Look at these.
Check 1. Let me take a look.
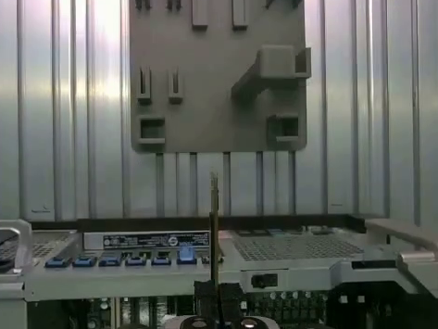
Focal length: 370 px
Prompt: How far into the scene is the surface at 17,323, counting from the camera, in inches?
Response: 10.0

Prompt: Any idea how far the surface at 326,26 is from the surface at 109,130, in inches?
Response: 11.5

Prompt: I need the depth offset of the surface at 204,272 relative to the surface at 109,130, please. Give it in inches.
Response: -6.0

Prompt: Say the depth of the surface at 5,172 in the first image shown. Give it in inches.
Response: 16.0

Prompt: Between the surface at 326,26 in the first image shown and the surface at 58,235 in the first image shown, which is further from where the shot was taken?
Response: surface at 326,26 in the first image shown

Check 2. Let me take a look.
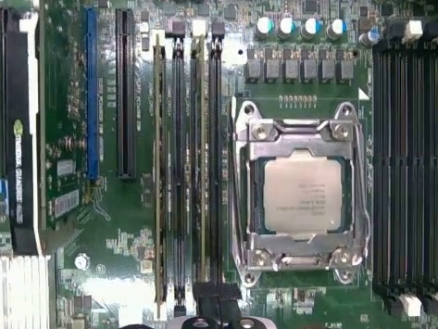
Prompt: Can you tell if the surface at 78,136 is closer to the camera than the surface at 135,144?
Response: Yes

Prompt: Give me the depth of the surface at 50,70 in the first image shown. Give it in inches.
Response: 16.2

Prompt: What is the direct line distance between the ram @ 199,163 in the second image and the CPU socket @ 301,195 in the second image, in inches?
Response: 2.3

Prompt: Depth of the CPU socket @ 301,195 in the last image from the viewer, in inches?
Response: 8.0

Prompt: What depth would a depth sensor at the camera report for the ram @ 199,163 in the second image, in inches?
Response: 8.0

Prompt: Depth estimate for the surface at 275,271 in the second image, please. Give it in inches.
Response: 8.3

